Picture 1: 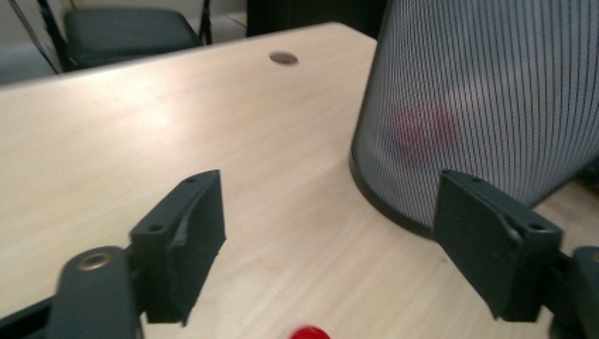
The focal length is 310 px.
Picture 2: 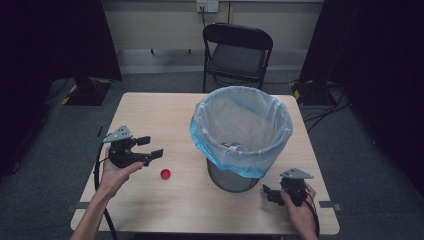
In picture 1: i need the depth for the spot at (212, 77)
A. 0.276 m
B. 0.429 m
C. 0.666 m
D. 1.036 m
B. 0.429 m
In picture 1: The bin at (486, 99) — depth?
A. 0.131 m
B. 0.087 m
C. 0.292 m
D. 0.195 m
D. 0.195 m
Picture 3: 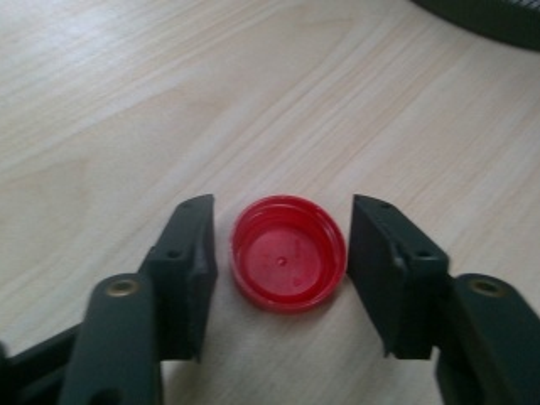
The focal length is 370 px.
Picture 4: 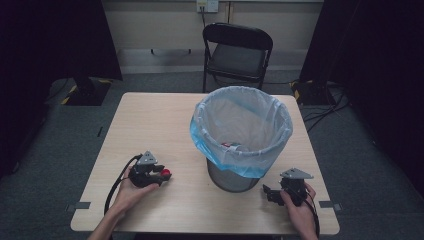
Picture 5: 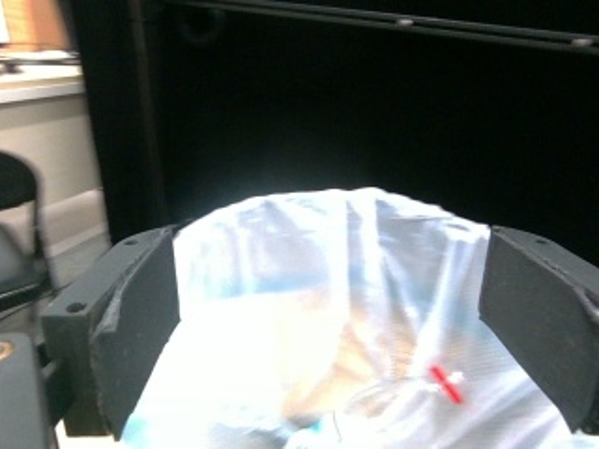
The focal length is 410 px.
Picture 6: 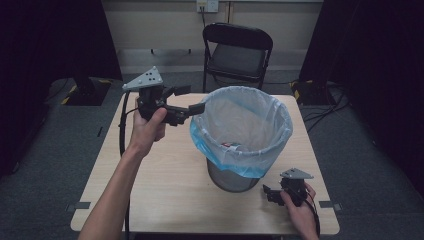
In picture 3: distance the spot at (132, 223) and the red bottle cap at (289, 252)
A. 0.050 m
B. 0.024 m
A. 0.050 m
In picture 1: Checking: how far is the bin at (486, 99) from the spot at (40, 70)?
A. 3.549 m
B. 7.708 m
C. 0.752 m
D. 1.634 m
D. 1.634 m
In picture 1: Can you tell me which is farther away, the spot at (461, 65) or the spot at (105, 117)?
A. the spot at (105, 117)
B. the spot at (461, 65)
A. the spot at (105, 117)
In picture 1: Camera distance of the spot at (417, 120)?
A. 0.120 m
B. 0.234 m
B. 0.234 m
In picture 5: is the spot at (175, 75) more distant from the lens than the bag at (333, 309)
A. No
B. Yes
B. Yes
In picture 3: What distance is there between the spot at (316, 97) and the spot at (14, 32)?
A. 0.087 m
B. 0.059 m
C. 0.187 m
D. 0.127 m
D. 0.127 m
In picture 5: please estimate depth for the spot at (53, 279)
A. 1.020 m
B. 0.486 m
A. 1.020 m
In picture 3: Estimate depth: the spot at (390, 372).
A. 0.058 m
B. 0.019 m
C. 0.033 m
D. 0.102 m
D. 0.102 m
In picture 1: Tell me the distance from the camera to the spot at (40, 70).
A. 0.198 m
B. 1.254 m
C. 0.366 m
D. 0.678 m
B. 1.254 m
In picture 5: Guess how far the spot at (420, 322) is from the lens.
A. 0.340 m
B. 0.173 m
A. 0.340 m
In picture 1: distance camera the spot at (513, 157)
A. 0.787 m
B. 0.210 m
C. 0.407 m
B. 0.210 m
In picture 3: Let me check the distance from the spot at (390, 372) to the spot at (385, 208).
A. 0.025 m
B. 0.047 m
B. 0.047 m
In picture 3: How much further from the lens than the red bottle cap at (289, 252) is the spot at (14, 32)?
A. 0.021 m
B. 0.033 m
B. 0.033 m
